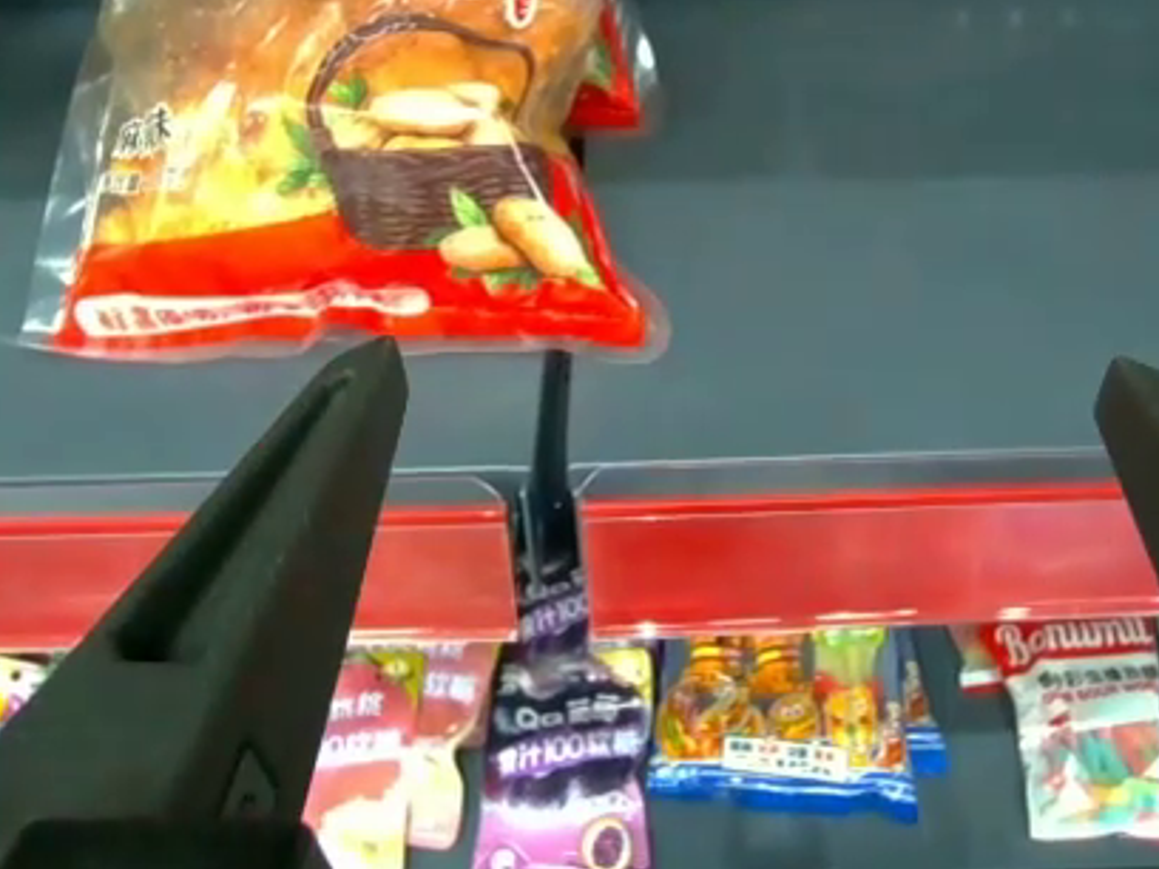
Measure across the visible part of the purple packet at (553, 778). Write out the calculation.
Actual size ≈ 10.4 cm
Edges: (484, 778), (640, 778)
Apparent size = 640 − 484 = 156 px
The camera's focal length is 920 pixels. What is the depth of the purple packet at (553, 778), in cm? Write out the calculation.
Depth = focal length × actual size ÷ apparent size = 920 × 10.4 ÷ 156 = 61.3 cm
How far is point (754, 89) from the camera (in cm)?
37.7
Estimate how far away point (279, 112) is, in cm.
25.5
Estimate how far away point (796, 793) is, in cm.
55.9
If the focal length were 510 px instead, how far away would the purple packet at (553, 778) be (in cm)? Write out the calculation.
Depth = focal length × actual size ÷ apparent size = 510 × 10.4 ÷ 156 = 34.0 cm
